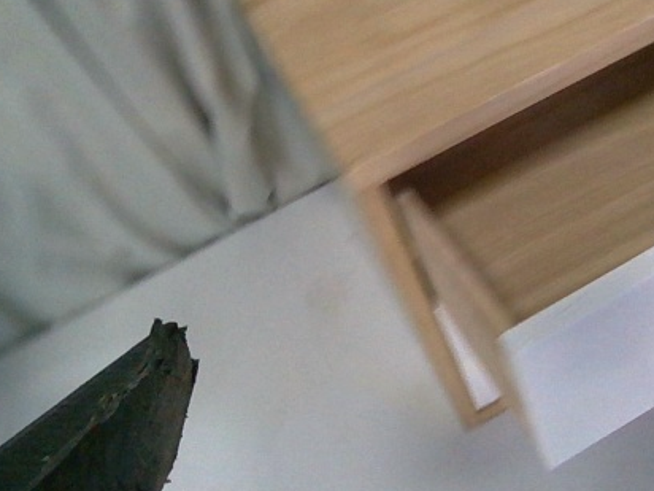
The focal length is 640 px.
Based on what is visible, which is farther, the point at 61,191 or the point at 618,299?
the point at 61,191

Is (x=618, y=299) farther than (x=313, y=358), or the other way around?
(x=313, y=358)

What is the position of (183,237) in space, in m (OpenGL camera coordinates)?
(-0.127, 0.007, -0.581)

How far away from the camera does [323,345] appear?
0.466 m

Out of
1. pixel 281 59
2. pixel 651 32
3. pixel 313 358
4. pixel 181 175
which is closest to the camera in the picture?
pixel 651 32

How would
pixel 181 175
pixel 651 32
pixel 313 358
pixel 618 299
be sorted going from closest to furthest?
pixel 618 299 → pixel 651 32 → pixel 313 358 → pixel 181 175

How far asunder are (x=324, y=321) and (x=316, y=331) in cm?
1.0

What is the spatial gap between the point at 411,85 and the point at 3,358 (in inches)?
19.06

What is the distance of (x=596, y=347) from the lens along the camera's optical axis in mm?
182

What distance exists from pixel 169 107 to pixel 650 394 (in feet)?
1.232

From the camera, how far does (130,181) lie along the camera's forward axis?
1.708ft

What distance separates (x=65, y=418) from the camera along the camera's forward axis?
0.256 ft

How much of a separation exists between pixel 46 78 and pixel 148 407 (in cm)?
41.9

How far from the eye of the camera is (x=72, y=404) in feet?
0.265

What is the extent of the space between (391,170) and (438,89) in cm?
4.3

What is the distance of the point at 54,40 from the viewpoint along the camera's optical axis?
42.4 cm

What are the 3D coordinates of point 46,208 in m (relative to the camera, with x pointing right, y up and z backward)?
(-0.219, 0.029, -0.517)

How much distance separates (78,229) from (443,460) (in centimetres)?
34.8

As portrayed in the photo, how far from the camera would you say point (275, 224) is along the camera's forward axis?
1.929ft

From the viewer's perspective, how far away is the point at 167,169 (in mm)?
509

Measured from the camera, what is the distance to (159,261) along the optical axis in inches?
23.13

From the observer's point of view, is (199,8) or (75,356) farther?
(75,356)

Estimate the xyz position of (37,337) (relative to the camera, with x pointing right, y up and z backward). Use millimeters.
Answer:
(-258, -82, -591)
